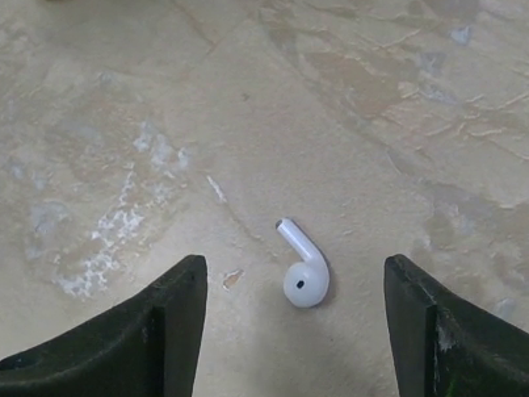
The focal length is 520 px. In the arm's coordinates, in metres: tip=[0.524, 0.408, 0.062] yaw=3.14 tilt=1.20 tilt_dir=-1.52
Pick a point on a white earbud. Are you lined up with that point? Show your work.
White earbud: at (306, 279)
Where the gripper would land if lowered vertically: (307, 280)
Gap right in the picture ≈ 0.000 m
Gap up in the picture ≈ 0.001 m
Picture right, in the arm's axes = (cos(yaw), sin(yaw)) = (cos(3.14), sin(3.14)) = (-1.000, 0.002)
Picture up, in the arm's axes = (-sin(yaw), cos(yaw)) = (-0.002, -1.000)
Move = gap right * picture right + gap up * picture up = 0.000 * (-1.000, 0.002) + 0.001 * (-0.002, -1.000) = (0.000, -0.001) m
Target = tip + move = (0.524, 0.408) + (0.000, -0.001) = (0.524, 0.407) m
Distance to move = sqrt(0.000^2 + (-0.001)^2) = 0.001 m
Lined up (within 0.02 m)? 0.001 < 0.02, so yes
